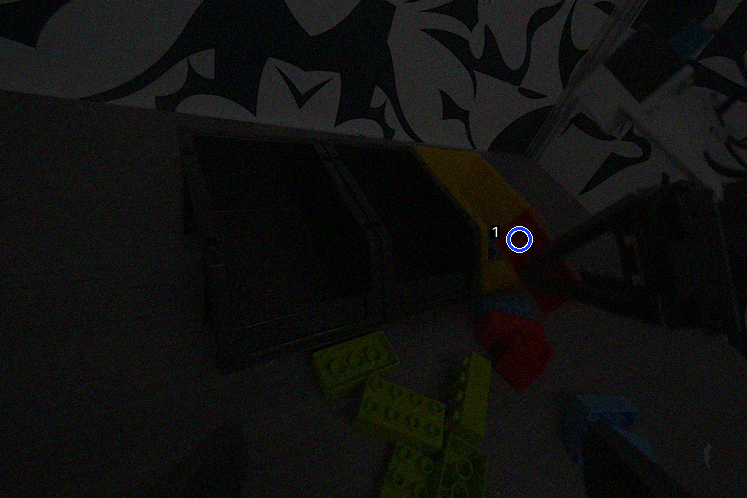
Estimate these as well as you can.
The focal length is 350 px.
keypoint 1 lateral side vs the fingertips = Right
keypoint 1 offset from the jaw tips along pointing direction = 15.4 centimetres
